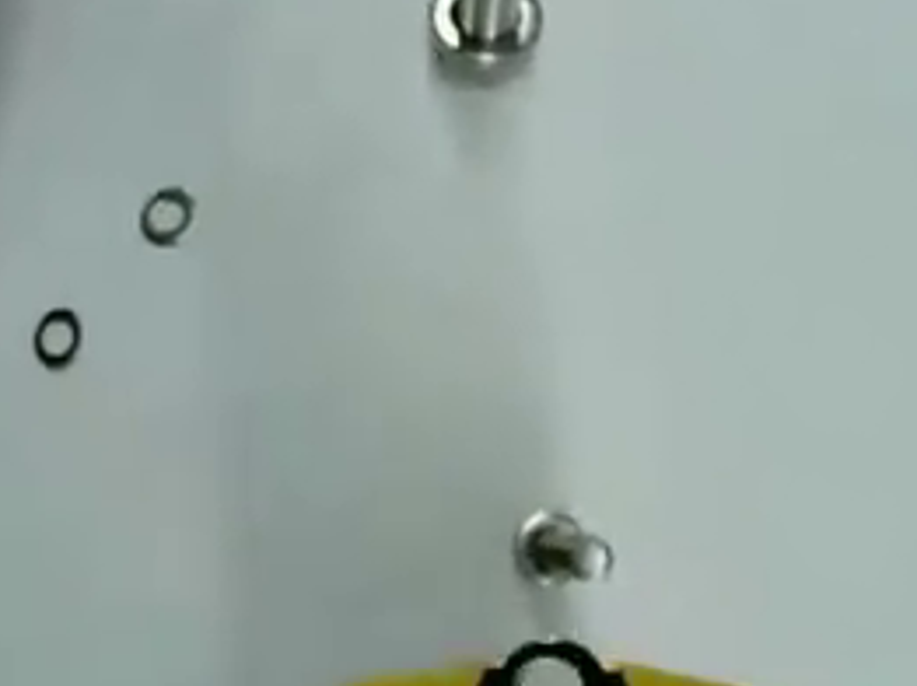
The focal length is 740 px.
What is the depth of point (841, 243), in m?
0.231
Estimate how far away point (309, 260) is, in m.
0.212
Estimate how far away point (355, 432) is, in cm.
20.2
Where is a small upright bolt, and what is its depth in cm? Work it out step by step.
Position in the image: (565, 540)
Endpoints: (516, 547), (610, 547)
Apparent size = 610 - 516 = 94 px
Real size: about 2.6 cm
Distance from the camera = focal length * real size / apparent size = 740 * 2.6 / 94 = 20.5 cm
